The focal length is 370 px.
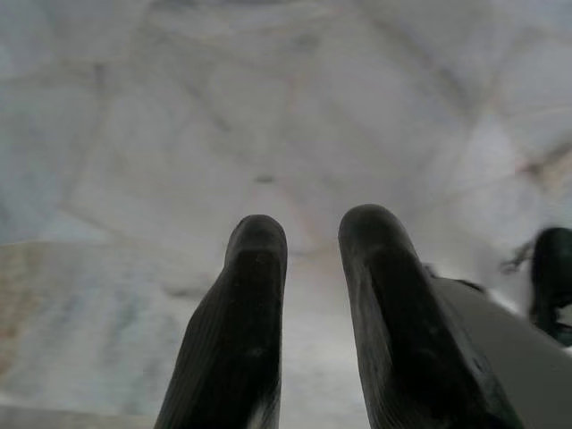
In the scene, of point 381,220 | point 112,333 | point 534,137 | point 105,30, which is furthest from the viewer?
point 105,30

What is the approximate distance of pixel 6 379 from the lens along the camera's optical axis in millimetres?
754

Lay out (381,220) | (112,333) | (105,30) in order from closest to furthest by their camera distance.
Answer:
(381,220), (112,333), (105,30)

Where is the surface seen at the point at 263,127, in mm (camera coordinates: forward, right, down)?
(646, -51, -162)

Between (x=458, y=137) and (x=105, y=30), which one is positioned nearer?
(x=458, y=137)

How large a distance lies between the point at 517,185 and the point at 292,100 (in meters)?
0.408

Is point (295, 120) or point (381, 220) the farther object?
point (295, 120)

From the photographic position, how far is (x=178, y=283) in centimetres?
65.8

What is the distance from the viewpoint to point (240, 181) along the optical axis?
649 millimetres

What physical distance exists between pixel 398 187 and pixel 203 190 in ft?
1.134

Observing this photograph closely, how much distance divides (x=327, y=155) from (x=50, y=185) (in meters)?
0.648

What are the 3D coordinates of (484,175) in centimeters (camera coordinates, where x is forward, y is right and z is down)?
(60.9, 32.5, -7.2)

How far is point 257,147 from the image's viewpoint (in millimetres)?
646

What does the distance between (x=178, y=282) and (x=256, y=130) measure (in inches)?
12.17

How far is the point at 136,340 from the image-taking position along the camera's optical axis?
0.671m

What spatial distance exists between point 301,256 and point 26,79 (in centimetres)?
80.8

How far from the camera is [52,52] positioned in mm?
861

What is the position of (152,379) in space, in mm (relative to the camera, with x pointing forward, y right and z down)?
(668, -259, 298)

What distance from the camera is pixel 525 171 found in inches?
23.79

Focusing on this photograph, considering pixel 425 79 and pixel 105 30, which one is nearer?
pixel 425 79

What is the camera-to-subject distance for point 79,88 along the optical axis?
84.1cm

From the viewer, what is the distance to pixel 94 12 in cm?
84.7

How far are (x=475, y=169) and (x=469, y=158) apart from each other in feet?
0.066
